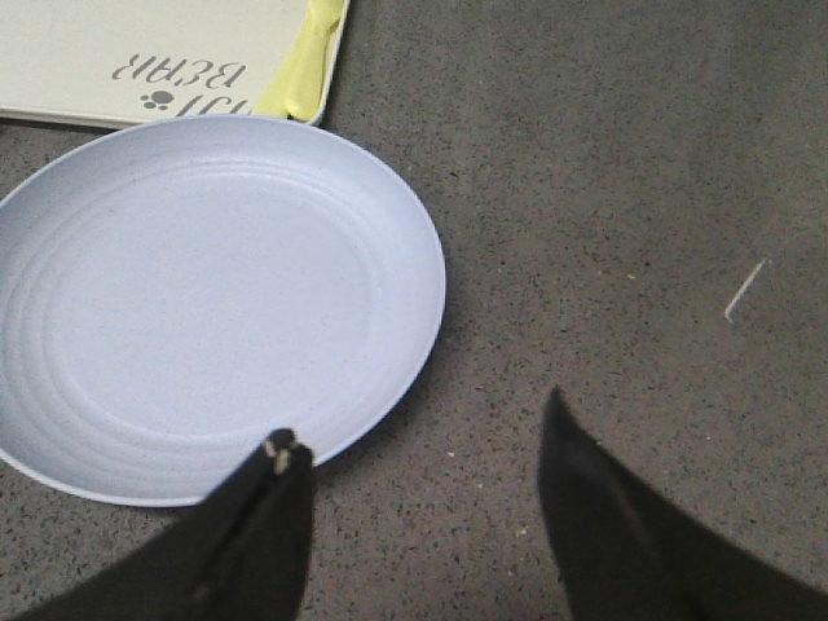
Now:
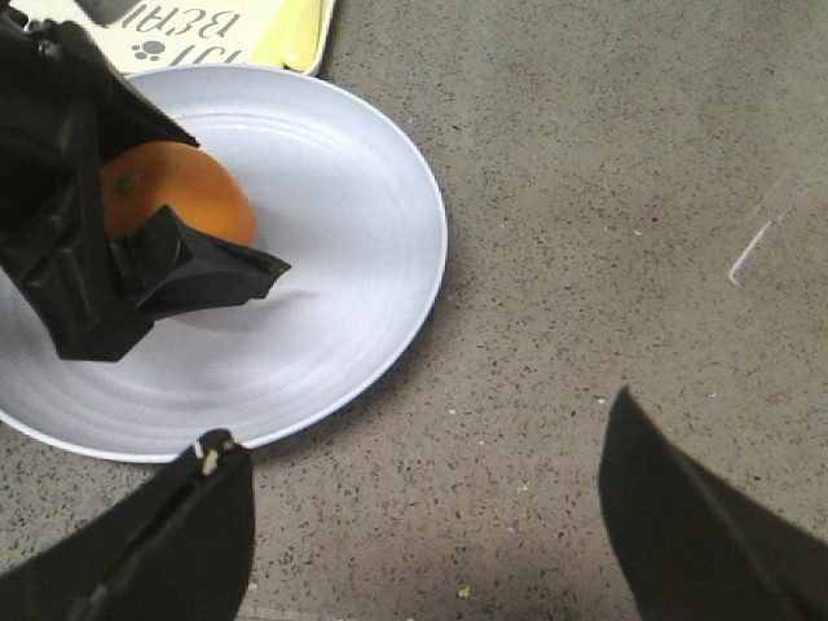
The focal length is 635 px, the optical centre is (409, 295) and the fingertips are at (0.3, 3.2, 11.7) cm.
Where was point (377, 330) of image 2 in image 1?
[377, 373]
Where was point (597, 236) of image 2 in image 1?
[591, 279]
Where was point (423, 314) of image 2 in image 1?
[423, 357]
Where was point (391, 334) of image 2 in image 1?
[391, 377]
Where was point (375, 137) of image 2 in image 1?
[375, 184]
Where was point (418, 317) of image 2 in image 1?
[418, 360]
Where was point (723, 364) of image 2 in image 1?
[718, 406]
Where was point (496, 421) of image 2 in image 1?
[494, 463]
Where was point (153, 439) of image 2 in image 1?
[156, 482]
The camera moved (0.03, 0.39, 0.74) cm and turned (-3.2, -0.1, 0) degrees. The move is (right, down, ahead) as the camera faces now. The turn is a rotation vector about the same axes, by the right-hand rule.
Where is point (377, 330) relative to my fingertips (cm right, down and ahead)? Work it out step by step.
Same point in image 1: (377, 373)
Lens distortion: small
Without the rotation = (377, 373) rotated by (3.2, 0.1, 0) degrees = (378, 337)
Shift in y = 337 − 330 = 7 px, too small to triangulate
Estimated depth ≈ 28.8 cm
Right of the camera = (x − centre x) × depth / focal length = (377 − 409) × 28.8 / 635 = -1.5 cm
Down from the camera = (y − centre y) × depth / focal length = (330 − 295) × 28.8 / 635 = 1.6 cm
From the fingertips = (right, down, depth) − fingertips = (-1.5, 1.6, 28.8) − (0.3, 3.2, 11.7) = (-1.8, -1.6, 17.1) cm
Between the fingers? no
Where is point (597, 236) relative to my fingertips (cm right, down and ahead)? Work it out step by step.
Same point in image 1: (591, 279)
Lens distortion: small
Without the rotation = (591, 279) rotated by (3.2, 0.1, 0) degrees = (593, 243)
Shift in y = 243 − 236 = 7 px, too small to triangulate
Estimated depth ≈ 34.3 cm
Right of the camera = (x − centre x) × depth / focal length = (597 − 409) × 34.3 / 635 = 10.2 cm
Down from the camera = (y − centre y) × depth / focal length = (236 − 295) × 34.3 / 635 = -3.2 cm
From the fingertips = (right, down, depth) − fingertips = (10.2, -3.2, 34.3) − (0.3, 3.2, 11.7) = (9.9, -6.4, 22.6) cm
Between the fingers? no
